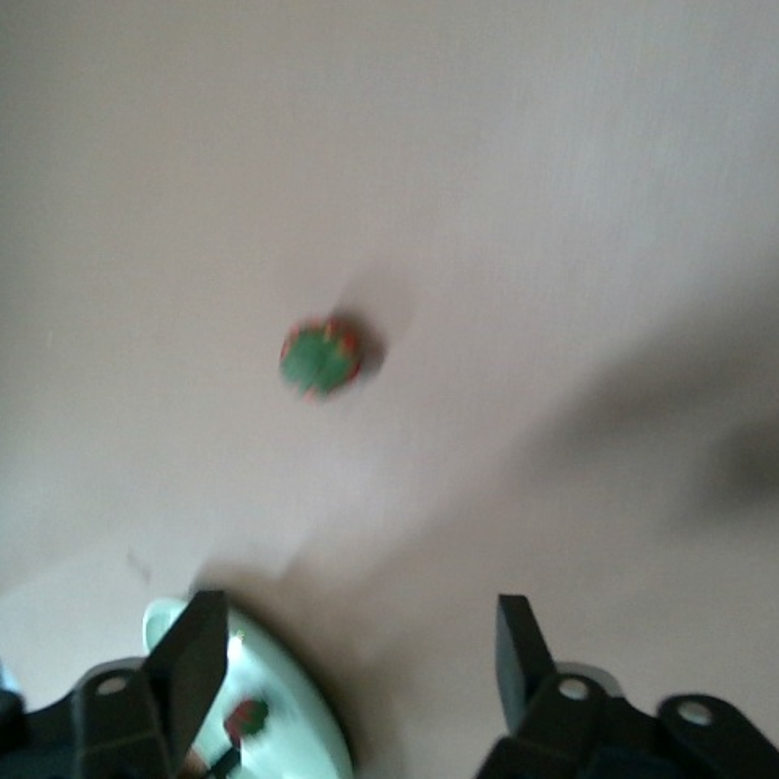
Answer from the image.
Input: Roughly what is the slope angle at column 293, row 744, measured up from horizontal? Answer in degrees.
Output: 4
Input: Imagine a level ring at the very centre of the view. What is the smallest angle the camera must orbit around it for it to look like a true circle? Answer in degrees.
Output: 44
